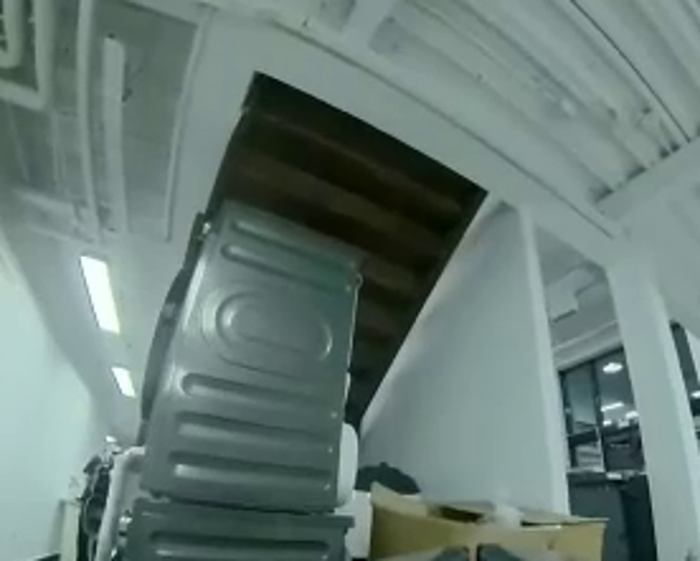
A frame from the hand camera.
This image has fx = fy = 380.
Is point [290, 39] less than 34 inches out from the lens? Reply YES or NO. NO.
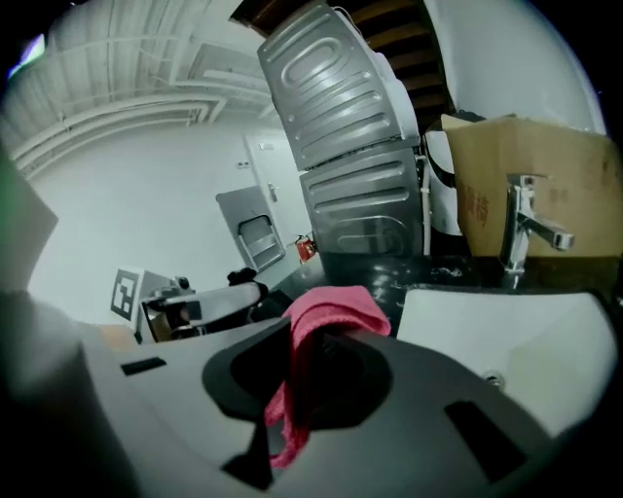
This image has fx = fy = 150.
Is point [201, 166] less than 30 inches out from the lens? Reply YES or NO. NO.
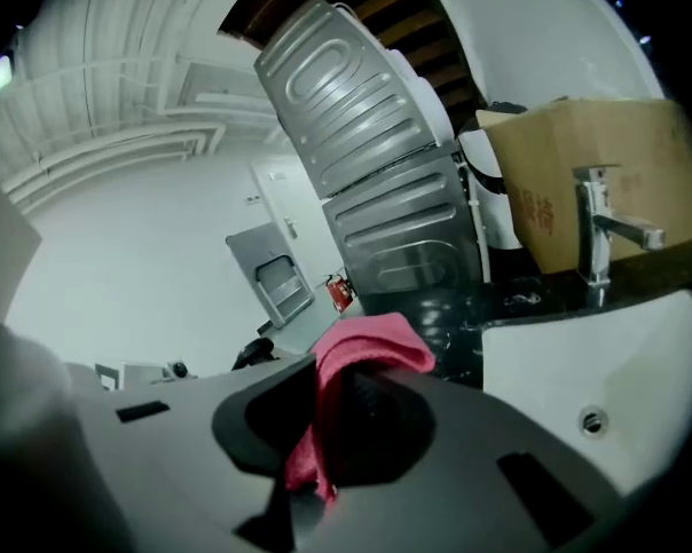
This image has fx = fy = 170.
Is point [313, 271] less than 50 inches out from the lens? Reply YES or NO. NO.
